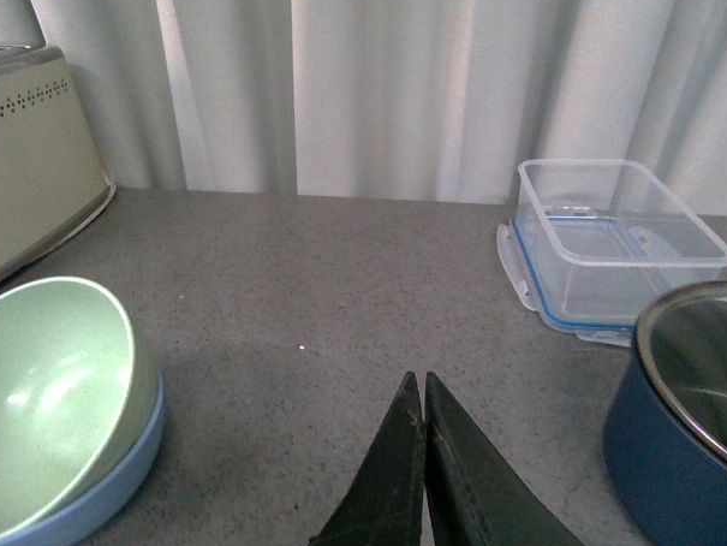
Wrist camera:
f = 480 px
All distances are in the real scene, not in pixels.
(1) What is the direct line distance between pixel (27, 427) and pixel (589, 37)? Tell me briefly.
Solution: About 22.8 inches, straight-line.
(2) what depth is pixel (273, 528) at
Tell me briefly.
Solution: Somewhere near 10.1 inches.
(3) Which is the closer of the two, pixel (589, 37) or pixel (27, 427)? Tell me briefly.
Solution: Pixel (27, 427) is in front.
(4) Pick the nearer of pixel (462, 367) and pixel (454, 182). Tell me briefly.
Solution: Pretty sure it's pixel (462, 367).
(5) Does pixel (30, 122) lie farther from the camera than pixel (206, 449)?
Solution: yes
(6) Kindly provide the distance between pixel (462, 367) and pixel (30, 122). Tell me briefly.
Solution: 18.6 inches or so.
